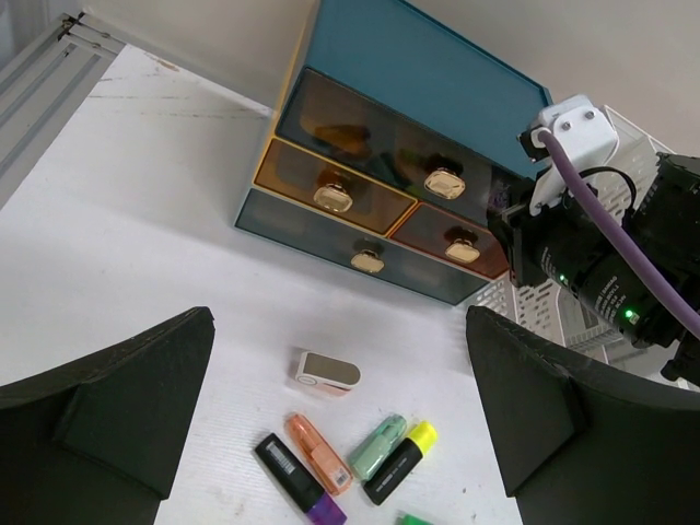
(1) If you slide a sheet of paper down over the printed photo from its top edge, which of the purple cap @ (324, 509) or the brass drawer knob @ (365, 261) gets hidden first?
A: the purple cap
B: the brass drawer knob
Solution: B
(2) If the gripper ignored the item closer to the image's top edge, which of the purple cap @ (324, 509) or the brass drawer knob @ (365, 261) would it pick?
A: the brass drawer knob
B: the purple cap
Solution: B
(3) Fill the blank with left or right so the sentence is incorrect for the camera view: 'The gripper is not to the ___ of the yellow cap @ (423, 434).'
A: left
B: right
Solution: A
